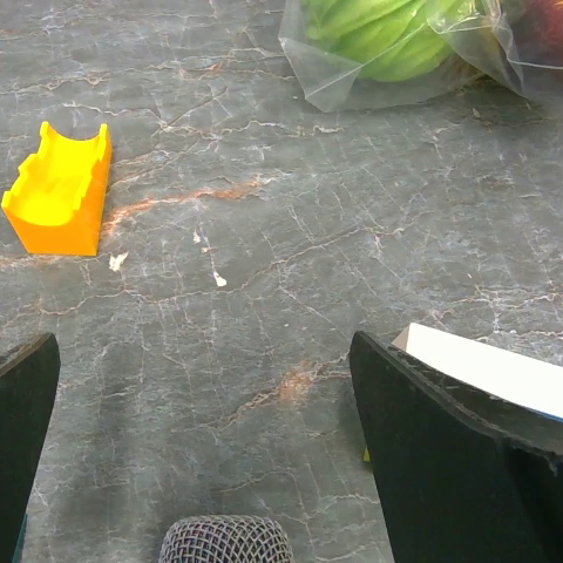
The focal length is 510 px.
Query: Nudge the orange block near (56, 192) a little rightward in the picture: are the cabbage and the orange block near (56, 192) then closer together or further apart?
Result: Closer together.
Query: If someone named the wrong side of the cabbage for the orange block near (56, 192) from the camera's view, which side would a correction say: right or left?
Result: Left.
Query: If fog creeps into the image from the top edge, which of the cabbage or the orange block near (56, 192) is swallowed first?
Result: The cabbage.
Query: Is the right half of the image free of the part of the bag near (408, 52)?
Result: No.
